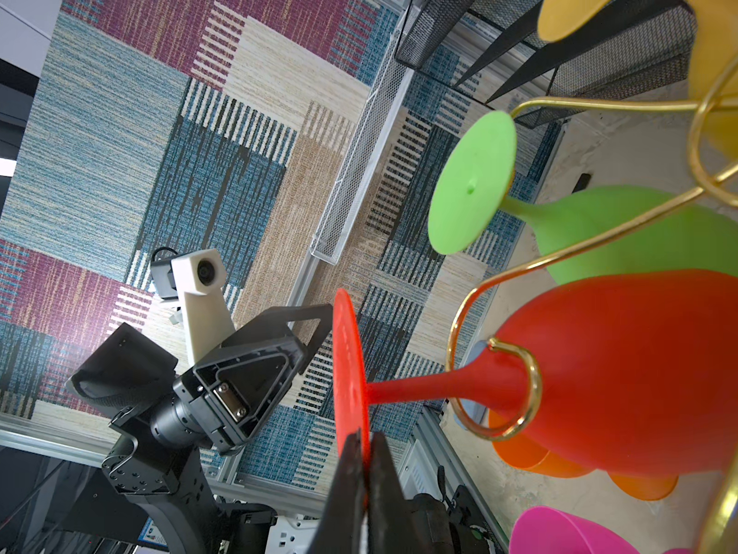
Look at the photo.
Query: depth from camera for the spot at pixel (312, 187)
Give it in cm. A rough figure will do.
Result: 65
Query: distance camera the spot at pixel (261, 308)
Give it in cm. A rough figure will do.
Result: 67
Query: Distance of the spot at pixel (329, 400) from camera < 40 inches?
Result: Yes.
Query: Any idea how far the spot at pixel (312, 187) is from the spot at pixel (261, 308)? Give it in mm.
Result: 266
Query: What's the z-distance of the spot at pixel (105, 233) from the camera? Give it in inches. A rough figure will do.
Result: 23
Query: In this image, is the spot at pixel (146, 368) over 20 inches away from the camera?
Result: No.
